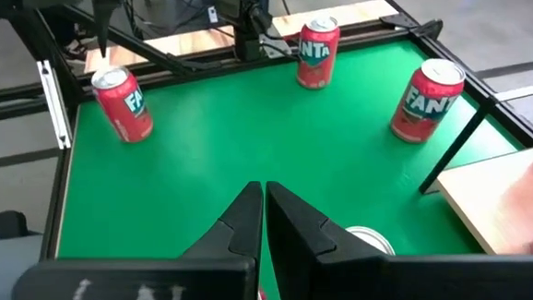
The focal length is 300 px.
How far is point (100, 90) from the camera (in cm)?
42.6
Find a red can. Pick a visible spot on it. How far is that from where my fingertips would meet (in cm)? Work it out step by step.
Where the fingertips would meet: pixel (269, 197), depth ≈ 10.9 cm
Red can: pixel (117, 90), depth ≈ 43.0 cm
Ahead = object depth - fingertip depth = 43.0 - 10.9 = 32.1 cm
Right of the fingertips ≈ -18.7 cm
Down from the fingertips ≈ -9.8 cm
Distance = √(ahead² + right² + down²) = √(32.1² + (-18.7)² + (-9.8)²) = 38.4 cm
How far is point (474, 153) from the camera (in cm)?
46.2
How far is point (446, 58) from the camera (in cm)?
58.8
